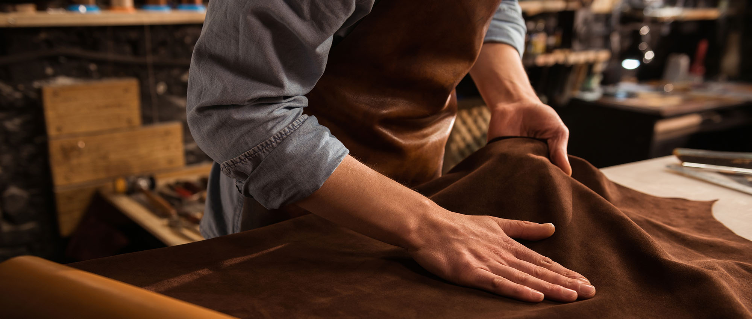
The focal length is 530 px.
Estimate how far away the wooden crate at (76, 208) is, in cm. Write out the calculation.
Endpoints: (54, 191), (112, 191)
Real span ≈ 28.8 cm
Apparent span = 112 − 54 = 58 px
Distance from the camera = focal length × real span / apparent span = 530 × 28.8 / 58 = 263.2 cm
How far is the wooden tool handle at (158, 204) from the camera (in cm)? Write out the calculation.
Endpoints: (144, 189), (176, 218)
Real span ≈ 20.0 cm
Apparent span = √((176 − 144)² + (218 − 189)²) = 43 px
Distance from the camera = focal length × real span / apparent span = 530 × 20.0 / 43 = 246.5 cm
